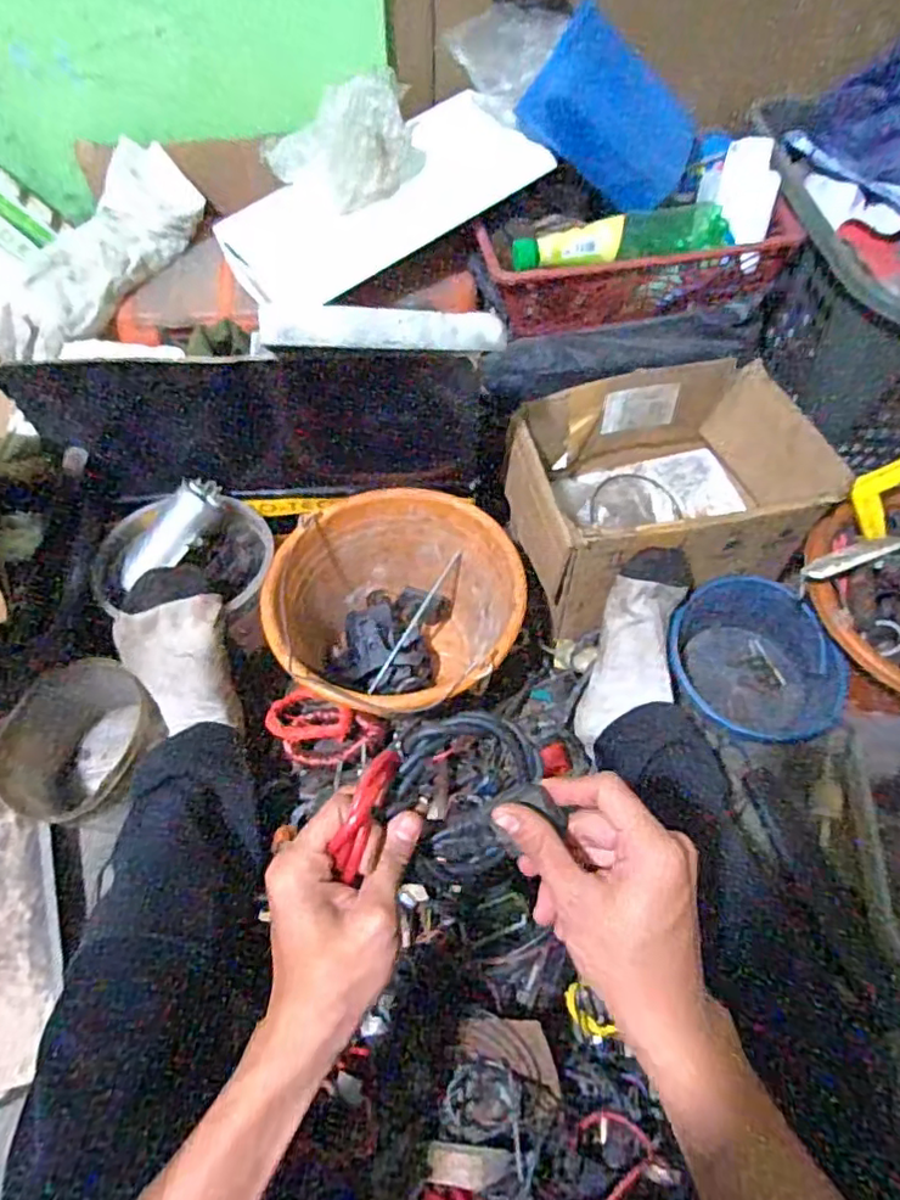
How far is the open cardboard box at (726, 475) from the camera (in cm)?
77.7
